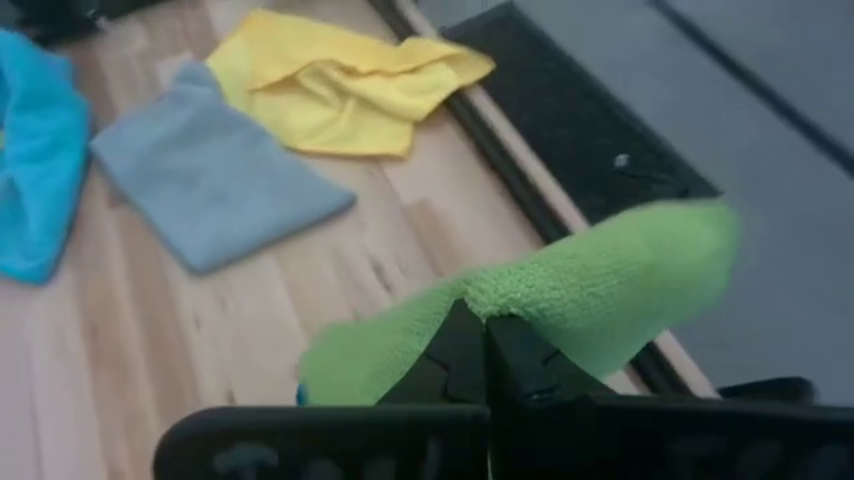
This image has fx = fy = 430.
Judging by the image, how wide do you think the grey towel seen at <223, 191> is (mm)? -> About 139 millimeters across.
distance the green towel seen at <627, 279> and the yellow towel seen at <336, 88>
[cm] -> Roughly 42.9 centimeters.
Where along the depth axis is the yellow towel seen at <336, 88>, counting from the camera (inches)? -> That's 18.5 inches.
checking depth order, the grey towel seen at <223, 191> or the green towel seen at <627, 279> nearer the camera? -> It looks like the green towel is nearer.
